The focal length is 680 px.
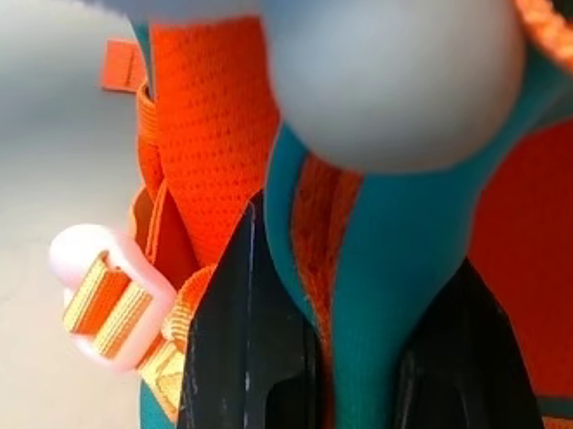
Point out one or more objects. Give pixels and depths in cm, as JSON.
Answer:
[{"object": "pale pink buckle", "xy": [111, 296], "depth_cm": 15.1}]

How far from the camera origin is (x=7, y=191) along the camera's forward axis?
0.294 meters

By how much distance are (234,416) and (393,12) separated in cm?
5.0

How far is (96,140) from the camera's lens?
310 millimetres

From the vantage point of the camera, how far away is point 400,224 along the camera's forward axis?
0.246 feet

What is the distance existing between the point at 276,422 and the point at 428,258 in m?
0.026

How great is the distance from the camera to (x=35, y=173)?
0.983ft

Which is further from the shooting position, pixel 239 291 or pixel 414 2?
pixel 239 291

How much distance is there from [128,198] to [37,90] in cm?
9.6

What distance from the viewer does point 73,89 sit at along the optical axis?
335 mm

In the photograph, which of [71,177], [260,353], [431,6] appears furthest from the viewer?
[71,177]

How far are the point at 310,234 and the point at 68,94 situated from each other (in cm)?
28.0

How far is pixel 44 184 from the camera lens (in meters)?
0.295

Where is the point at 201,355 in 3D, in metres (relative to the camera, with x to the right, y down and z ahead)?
(-0.011, 0.017, 0.085)

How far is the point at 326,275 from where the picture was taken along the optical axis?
0.085 meters

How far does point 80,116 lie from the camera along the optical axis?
321mm

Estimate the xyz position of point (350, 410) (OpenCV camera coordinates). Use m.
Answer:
(0.008, 0.024, 0.085)

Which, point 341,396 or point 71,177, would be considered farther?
point 71,177
